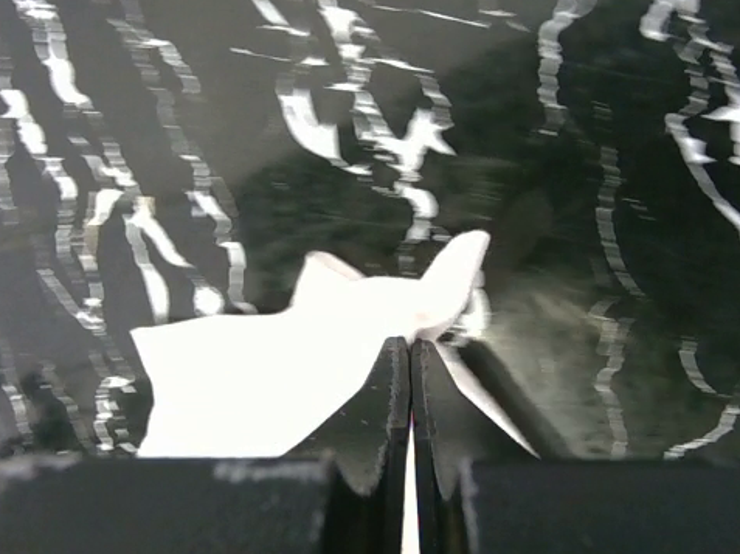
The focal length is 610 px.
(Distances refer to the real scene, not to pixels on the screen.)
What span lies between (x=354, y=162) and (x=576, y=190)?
0.071 m

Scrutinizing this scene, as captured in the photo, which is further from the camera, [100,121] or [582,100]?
[100,121]

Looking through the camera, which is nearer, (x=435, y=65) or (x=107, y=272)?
(x=435, y=65)

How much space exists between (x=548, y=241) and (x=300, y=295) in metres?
0.092

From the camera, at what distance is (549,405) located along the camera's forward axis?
187mm

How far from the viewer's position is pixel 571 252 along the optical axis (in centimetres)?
17.1

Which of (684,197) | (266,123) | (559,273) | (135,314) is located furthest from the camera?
(135,314)

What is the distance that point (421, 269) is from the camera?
0.642 feet

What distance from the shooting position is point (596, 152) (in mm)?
161

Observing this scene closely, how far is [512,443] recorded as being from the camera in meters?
0.085

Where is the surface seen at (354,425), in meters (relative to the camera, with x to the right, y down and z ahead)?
(-0.002, 0.022, 0.092)

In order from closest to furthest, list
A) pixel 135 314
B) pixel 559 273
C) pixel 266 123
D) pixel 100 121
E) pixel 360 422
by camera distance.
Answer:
1. pixel 360 422
2. pixel 559 273
3. pixel 266 123
4. pixel 100 121
5. pixel 135 314

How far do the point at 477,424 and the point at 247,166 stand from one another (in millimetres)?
152

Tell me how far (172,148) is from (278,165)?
0.047m

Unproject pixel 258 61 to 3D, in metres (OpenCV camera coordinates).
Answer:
(-0.037, -0.071, 0.204)

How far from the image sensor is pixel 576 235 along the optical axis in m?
0.169

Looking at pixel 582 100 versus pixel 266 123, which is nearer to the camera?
pixel 582 100

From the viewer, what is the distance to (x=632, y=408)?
0.175 m

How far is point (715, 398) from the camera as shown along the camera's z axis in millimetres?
163

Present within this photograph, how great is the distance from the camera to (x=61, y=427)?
318 millimetres

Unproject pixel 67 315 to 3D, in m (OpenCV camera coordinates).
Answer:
(-0.139, 0.018, 0.289)

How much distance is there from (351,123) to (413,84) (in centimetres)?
2.5

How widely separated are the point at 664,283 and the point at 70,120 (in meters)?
0.230
